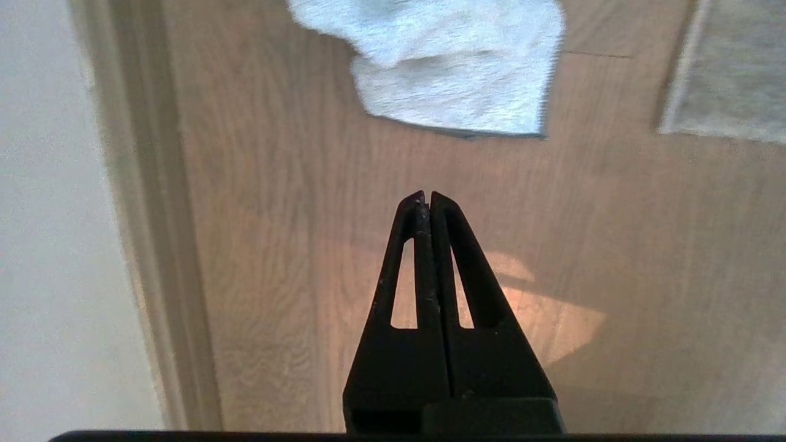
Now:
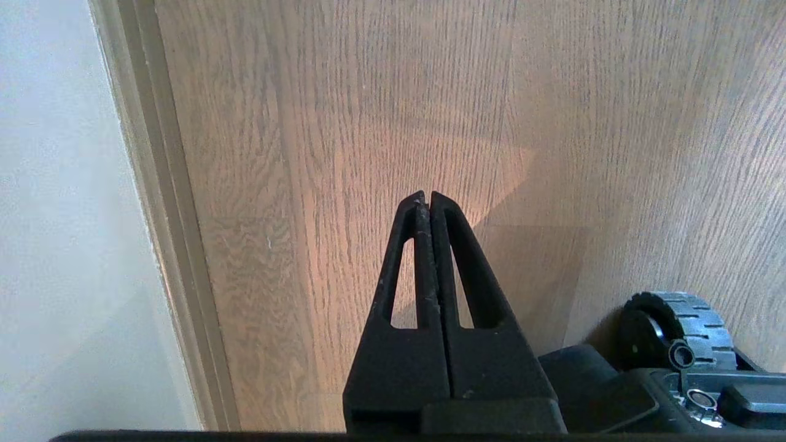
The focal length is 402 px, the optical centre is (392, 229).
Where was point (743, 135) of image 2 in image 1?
out of view
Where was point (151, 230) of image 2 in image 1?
[153, 371]
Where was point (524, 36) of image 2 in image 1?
[612, 193]
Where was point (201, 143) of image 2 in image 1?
[219, 266]
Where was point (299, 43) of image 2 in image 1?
[340, 176]
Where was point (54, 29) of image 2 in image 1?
[50, 196]
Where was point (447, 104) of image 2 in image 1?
[507, 254]
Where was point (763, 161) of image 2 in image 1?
out of view
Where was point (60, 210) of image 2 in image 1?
[35, 402]
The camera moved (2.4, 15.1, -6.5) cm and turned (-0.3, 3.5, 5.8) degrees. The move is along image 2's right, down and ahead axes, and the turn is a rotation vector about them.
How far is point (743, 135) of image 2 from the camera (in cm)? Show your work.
In image 1: out of view, so can't triangulate
Estimated depth ~ 45.3 cm
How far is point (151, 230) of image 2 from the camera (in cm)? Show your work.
In image 1: (153, 371)
Lens distortion: small
Corrected for the turn = (153, 371) rotated by (0.3, -3.5, -5.8) degrees = (135, 400)
Parallax in y = 400 - 230 = 170 px
Pixels from centre = 400 - 229 = 171 px
Depth = (focal length * move down - pixels from centre * move ahead) / parallax = (402 * 15.1 - 171 * (-6.5)) / 170 = (6070.2 - (-1111.5)) / 170 = 7181.7 / 170 = 42.2 cm
